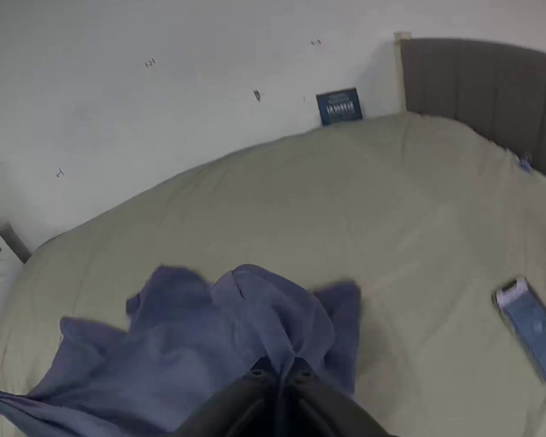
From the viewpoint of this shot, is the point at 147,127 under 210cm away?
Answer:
yep
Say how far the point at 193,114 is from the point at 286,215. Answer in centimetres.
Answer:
67cm
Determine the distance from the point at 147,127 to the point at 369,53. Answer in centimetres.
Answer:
94cm
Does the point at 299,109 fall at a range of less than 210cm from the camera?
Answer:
yep
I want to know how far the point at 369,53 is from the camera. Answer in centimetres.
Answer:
83cm
